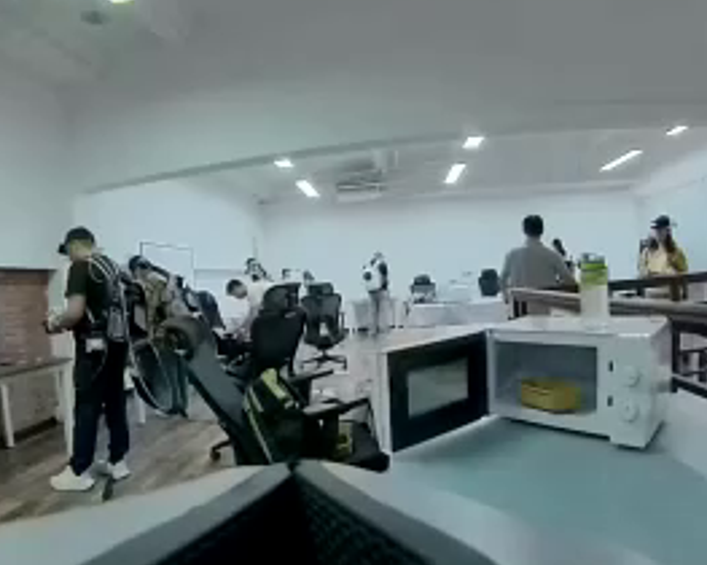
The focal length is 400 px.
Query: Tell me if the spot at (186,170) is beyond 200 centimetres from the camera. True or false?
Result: true
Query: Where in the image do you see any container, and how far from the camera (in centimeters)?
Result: (549,396), 102 centimetres
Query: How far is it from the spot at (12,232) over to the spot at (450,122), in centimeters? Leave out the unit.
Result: 355
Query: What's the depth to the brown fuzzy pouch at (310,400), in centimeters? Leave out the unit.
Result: not found
